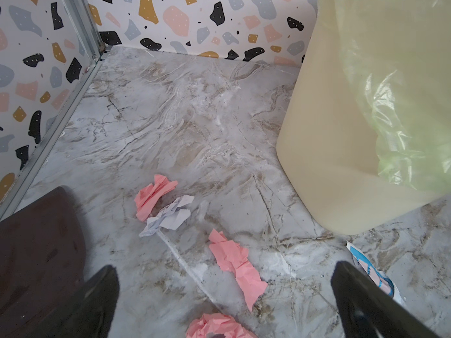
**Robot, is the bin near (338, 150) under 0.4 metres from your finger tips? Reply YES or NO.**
YES

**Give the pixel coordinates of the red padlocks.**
red padlocks not found

